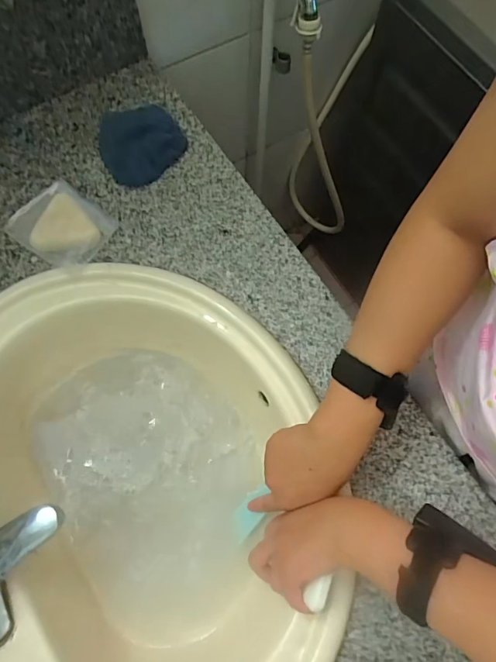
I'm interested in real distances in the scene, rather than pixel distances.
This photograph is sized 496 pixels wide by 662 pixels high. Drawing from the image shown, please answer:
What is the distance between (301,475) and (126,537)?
247 mm

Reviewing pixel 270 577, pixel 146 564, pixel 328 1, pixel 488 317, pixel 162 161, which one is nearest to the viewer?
pixel 488 317

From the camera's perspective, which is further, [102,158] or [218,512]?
[102,158]

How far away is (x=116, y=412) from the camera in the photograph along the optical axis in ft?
1.875

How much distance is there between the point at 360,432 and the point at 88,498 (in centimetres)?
34.2

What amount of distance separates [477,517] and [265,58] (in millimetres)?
811

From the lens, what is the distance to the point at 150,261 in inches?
21.95

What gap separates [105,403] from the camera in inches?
22.61

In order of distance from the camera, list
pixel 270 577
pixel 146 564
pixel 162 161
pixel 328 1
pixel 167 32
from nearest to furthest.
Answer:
pixel 270 577, pixel 146 564, pixel 162 161, pixel 328 1, pixel 167 32

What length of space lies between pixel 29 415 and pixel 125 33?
53.2 centimetres

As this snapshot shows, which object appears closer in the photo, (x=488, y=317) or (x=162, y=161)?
(x=488, y=317)

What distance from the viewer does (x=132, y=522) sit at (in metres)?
0.525

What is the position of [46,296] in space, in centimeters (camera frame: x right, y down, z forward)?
(-24.1, -4.1, 52.8)

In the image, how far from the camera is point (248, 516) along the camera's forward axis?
525 millimetres

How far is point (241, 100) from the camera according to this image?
0.886 meters

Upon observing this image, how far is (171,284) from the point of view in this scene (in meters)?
0.538

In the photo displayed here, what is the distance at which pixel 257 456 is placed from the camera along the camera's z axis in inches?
21.86

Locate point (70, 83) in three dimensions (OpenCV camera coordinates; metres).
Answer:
(-0.252, -0.353, 0.628)

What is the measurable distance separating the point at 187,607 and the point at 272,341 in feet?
1.029

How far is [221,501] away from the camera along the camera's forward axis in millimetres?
538

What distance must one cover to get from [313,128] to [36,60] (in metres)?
0.481

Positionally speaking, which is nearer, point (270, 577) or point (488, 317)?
point (488, 317)

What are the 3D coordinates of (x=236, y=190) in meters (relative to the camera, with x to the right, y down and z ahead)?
(-0.015, -0.189, 0.593)
